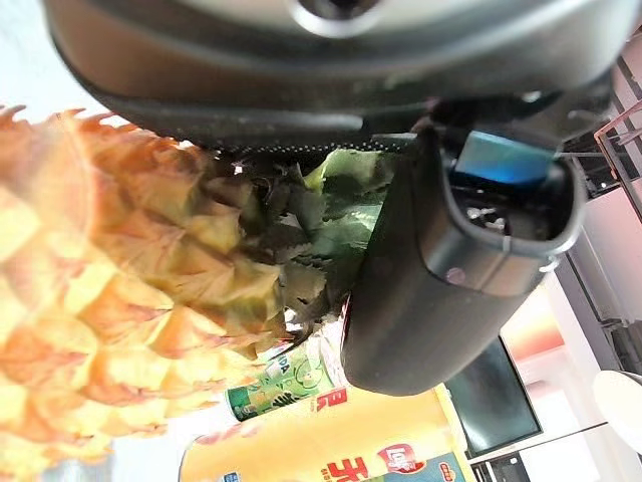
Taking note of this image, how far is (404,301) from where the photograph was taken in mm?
62

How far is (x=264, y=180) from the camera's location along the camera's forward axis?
0.080 meters

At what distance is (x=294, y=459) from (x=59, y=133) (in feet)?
0.735

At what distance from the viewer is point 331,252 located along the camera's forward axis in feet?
0.291

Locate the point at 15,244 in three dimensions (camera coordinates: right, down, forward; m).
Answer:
(-0.068, -0.002, 0.064)

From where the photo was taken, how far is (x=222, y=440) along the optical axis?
22.8cm

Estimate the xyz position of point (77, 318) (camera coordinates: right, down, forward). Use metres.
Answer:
(-0.060, 0.015, 0.072)

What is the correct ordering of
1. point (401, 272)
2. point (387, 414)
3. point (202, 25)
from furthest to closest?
point (387, 414) > point (401, 272) > point (202, 25)

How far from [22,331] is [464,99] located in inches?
4.06

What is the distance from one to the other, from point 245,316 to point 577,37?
8.3 cm

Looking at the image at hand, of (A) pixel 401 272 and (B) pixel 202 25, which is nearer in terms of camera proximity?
(B) pixel 202 25

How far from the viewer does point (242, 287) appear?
78 mm

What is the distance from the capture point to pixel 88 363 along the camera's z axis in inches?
2.95

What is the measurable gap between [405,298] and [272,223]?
0.041 metres

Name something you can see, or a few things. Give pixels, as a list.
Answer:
- yellow packet (331, 458)
- green can (277, 387)

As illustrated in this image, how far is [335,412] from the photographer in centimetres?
22.0

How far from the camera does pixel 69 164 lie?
0.070 metres

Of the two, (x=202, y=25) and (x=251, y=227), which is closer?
(x=202, y=25)
